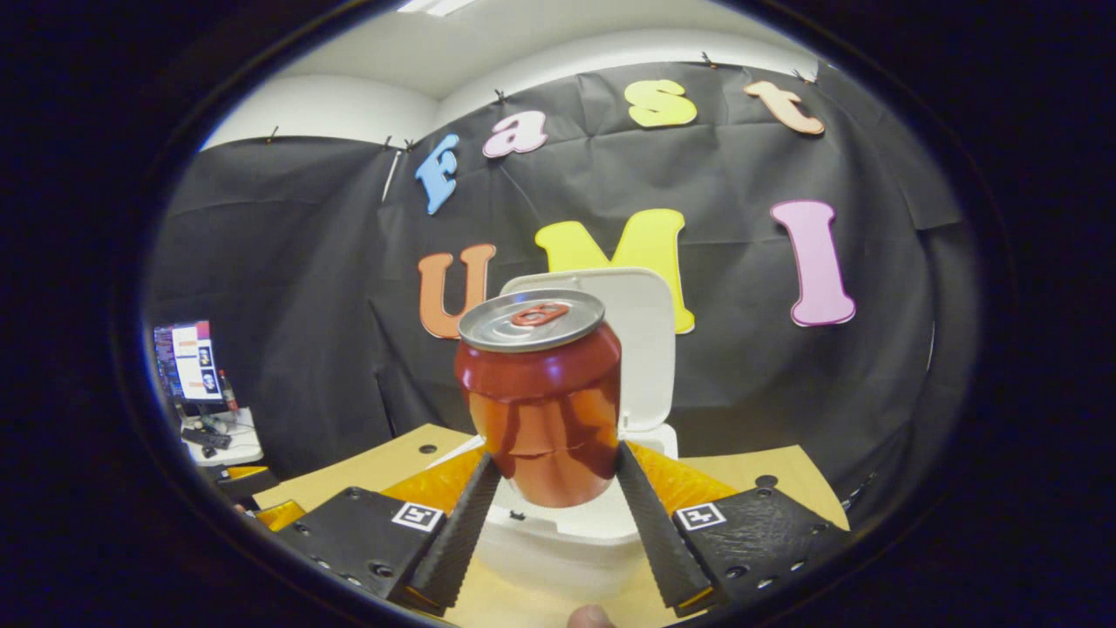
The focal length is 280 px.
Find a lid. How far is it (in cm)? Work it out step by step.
Position in the image: (536, 319)
Endpoints: (458, 329), (604, 311)
Span in pixels = √((604 − 458)² + (329 − 311)²) = 147 px
Actual span ≈ 5.4 cm
Depth = focal length × actual span / span in pixels = 280 × 5.4 / 147 = 10.3 cm
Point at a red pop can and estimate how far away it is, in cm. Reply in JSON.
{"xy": [536, 365], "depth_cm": 8.4}
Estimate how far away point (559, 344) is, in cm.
8.5
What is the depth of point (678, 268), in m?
0.53
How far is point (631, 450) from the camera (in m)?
0.13
